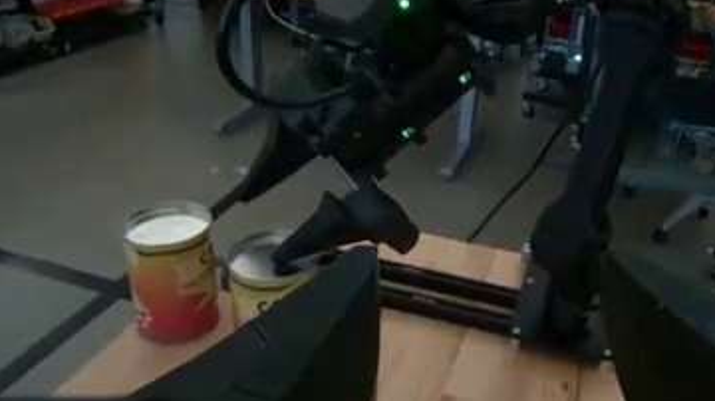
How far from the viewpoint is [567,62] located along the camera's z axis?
12.461 ft

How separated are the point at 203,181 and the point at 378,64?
8.948ft

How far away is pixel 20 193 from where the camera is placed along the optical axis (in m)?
2.95

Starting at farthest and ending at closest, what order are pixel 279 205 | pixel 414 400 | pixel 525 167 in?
pixel 525 167 → pixel 279 205 → pixel 414 400

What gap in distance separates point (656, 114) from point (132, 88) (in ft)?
10.10

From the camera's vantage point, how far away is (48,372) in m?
2.00

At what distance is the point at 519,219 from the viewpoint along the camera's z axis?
2702 mm

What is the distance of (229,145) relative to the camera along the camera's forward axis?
341.3 centimetres

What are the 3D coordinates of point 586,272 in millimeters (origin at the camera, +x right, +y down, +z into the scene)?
(261, 83, 708)

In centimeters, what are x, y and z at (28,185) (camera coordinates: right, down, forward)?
(-142.2, -7.1, 302.1)

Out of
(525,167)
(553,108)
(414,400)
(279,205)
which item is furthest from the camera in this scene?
(553,108)

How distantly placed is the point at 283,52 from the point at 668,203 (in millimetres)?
2660

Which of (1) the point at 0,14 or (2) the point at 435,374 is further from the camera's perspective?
(1) the point at 0,14

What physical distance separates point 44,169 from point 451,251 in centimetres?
272.1

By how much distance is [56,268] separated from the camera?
8.058 feet

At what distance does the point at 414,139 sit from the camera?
48.0cm

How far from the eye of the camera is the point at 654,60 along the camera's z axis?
0.60m

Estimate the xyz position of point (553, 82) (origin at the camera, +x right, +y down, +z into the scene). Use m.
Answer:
(1.242, -0.750, 3.932)

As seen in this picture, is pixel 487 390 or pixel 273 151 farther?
pixel 487 390

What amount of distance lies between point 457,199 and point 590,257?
2170 millimetres

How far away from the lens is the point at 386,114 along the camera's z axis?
1.511ft

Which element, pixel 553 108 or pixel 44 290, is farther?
pixel 553 108

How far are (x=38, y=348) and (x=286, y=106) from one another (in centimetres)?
194.5
